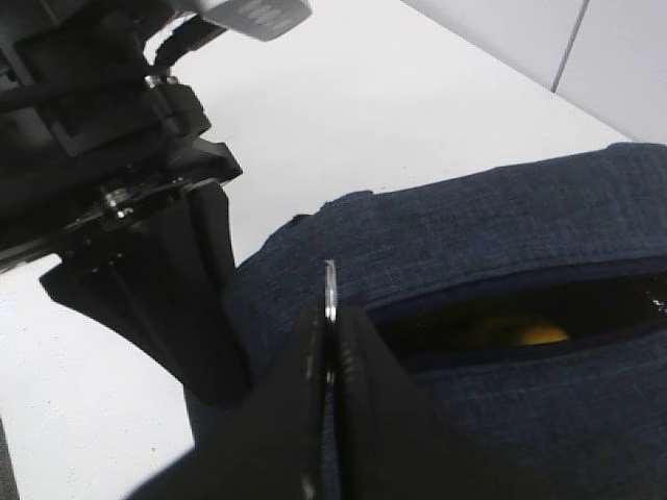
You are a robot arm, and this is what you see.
From this vantage point, how far off is pixel (287, 99)? A rough figure will do. Answer in a sentence. Answer: The camera is 581 millimeters from pixel (287, 99).
How much is the distance from pixel (62, 111) to pixel (114, 313)? A rough figure will do. Answer in a sentence. Answer: The distance is about 67 millimeters.
Say whether pixel (313, 23) sits closer to the lens than pixel (62, 111) does. Answer yes or no. Answer: No
pixel (114, 313) further from lens than pixel (242, 125)
Answer yes or no. Answer: No
Camera-to-pixel (299, 190) range? A rough figure will do. Answer in a sentence. Answer: It's about 479 millimeters away.
What distance is there between pixel (287, 99) and pixel (299, 190)? A rough figure will do. Tell me briefly. Answer: About 152 millimeters apart.
Looking at this photo, what's the depth of pixel (366, 471)? A rough figure will do. Tell me briefly. Answer: Maybe 61 millimeters.
